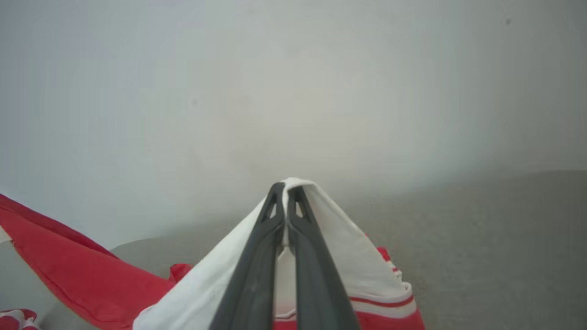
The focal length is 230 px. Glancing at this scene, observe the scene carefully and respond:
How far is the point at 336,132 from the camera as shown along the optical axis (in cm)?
46.3

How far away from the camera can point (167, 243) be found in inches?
13.95

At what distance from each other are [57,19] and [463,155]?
2.877ft

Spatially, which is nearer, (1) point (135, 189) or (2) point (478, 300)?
(2) point (478, 300)

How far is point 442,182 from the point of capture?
1.089ft

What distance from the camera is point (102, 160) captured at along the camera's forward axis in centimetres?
57.9

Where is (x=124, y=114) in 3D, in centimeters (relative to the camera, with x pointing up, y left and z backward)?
(11.4, 39.4, -51.2)

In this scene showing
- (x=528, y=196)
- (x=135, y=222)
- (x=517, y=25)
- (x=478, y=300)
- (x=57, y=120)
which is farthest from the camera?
(x=57, y=120)

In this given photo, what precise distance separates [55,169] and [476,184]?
0.995 m

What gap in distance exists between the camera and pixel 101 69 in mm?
464

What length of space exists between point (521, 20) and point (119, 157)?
868mm

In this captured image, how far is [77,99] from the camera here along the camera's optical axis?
20.13 inches

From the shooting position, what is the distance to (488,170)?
33.3cm

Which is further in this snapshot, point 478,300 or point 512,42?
point 512,42

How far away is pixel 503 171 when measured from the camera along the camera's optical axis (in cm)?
32.4

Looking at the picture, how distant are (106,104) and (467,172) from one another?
0.738 metres

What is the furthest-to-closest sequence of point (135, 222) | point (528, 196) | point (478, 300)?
point (135, 222) → point (528, 196) → point (478, 300)

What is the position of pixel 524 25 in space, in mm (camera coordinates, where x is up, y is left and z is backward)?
(220, -368, -333)

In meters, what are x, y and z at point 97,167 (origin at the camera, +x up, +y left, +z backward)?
(-0.010, 0.532, -0.593)

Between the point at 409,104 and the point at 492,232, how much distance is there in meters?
0.266

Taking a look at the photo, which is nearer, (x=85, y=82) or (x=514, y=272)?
(x=514, y=272)

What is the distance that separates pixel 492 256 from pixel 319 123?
1.095ft

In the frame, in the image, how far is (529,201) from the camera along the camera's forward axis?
268 millimetres
